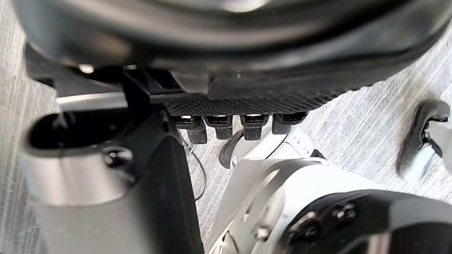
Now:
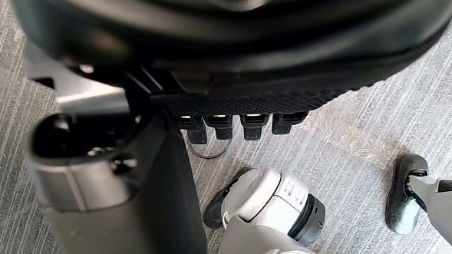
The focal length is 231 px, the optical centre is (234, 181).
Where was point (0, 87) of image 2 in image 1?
out of view
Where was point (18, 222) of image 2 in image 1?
[32, 235]
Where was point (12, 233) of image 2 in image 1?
[28, 242]
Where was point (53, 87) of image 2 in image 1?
on the gripper
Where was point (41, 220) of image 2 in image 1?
hidden
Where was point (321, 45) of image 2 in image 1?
on the gripper
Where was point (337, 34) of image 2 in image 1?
on the gripper
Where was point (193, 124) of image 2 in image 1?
on the gripper
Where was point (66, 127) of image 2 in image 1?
on the gripper
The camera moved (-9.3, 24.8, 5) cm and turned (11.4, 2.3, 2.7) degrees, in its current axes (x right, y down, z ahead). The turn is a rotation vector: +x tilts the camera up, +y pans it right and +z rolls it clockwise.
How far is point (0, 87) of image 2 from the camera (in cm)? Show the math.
Same point in image 1: out of view, so can't triangulate
Estimated depth ≈ 61.7 cm
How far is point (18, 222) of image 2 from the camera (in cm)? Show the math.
Same point in image 1: (32, 235)
Lens distortion: small
Corrected for the turn = (32, 235) rotated by (-11.4, -2.3, -2.7) degrees = (3, 301)
Disparity in y = 301 - 222 = 79 px
Pixels from centre = 301 - 181 = 120 px
Depth = (focal length × move down - pixels from centre × move ahead) / disparity = (231 × 24.8 - 120 × 5) / 79 = (5728.8 - 600) / 79 = 5128.8 / 79 = 64.9 cm
